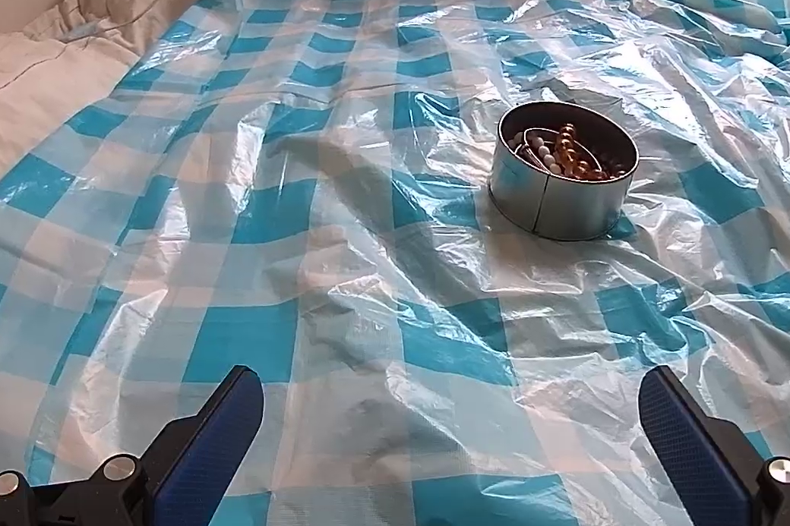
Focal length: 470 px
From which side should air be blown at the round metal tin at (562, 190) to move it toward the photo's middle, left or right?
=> right
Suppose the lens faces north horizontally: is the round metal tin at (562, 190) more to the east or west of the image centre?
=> east
